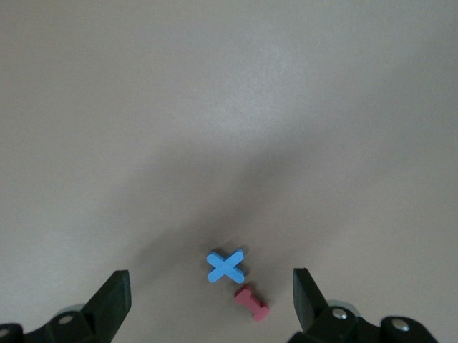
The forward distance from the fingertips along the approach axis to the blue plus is 7.2 cm.
